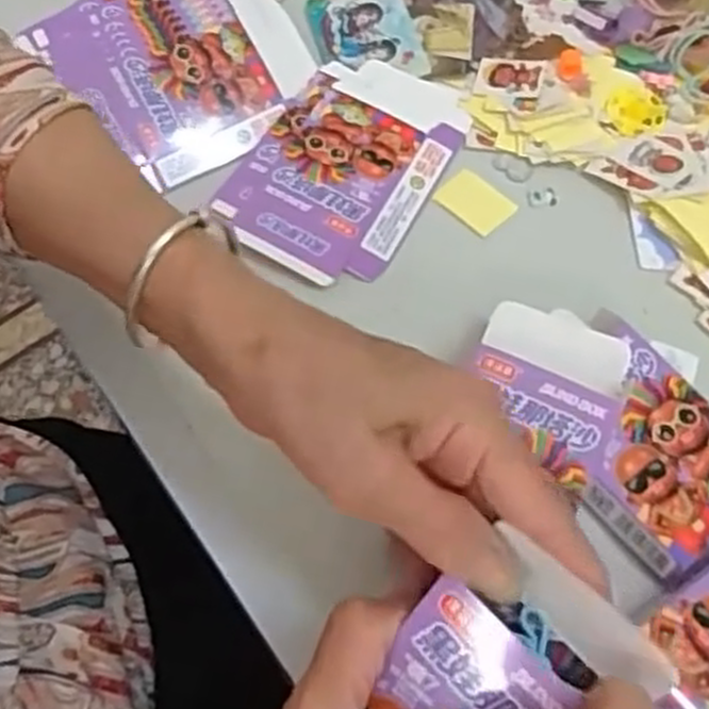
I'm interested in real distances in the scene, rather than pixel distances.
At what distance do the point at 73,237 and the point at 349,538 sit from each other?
175 millimetres

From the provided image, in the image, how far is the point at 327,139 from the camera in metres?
0.467

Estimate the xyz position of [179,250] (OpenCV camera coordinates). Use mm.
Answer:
(-62, -37, 290)

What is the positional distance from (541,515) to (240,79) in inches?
12.74

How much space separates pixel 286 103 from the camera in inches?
19.06

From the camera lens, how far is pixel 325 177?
0.457m

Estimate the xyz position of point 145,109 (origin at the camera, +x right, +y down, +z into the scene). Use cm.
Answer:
(-12.1, -14.2, 46.5)

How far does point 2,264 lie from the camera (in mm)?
1198

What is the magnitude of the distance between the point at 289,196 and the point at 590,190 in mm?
168

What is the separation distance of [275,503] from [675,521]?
6.61 inches

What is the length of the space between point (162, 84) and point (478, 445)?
31.1 centimetres

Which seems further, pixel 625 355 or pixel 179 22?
pixel 179 22

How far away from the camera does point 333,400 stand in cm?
25.3

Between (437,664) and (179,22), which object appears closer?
(437,664)

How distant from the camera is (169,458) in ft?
1.311

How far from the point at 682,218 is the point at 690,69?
4.99 inches

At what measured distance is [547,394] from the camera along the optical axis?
0.366 metres

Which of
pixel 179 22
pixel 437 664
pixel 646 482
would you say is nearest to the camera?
pixel 437 664

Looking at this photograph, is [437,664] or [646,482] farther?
[646,482]

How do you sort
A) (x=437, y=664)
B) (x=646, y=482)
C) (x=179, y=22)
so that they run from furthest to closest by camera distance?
(x=179, y=22), (x=646, y=482), (x=437, y=664)

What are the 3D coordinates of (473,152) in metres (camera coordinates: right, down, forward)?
(0.068, -0.118, 0.478)

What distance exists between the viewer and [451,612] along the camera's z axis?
0.278 meters

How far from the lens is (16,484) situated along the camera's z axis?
0.426 meters
